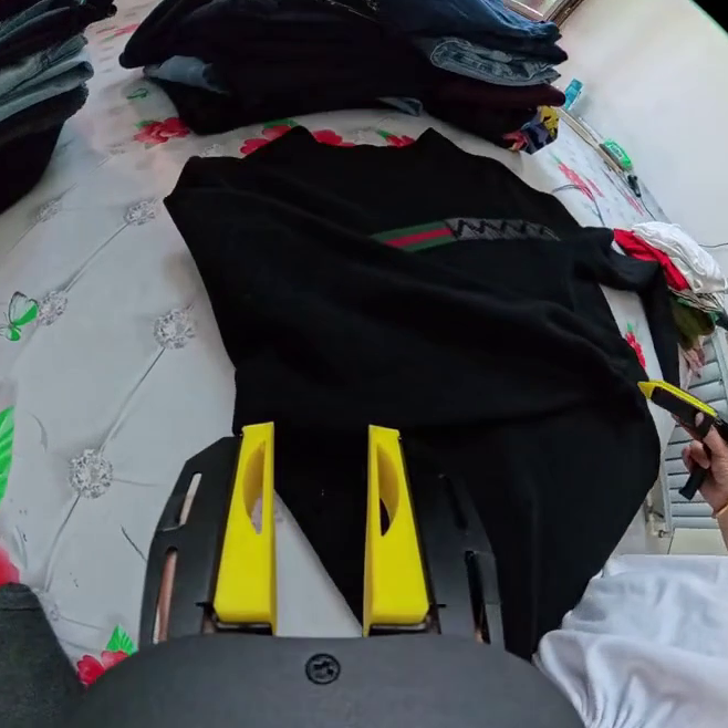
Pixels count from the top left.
(1) Which has the larger distance to the camera, the surface at column 426, row 198 or the surface at column 123, row 434?
Solution: The surface at column 426, row 198
(2) Estimate how far from the lens the surface at column 197, row 252 is.
Solution: 21.3 cm
(3) Which is closer: the surface at column 210, row 155, the surface at column 225, row 272?
Solution: The surface at column 225, row 272
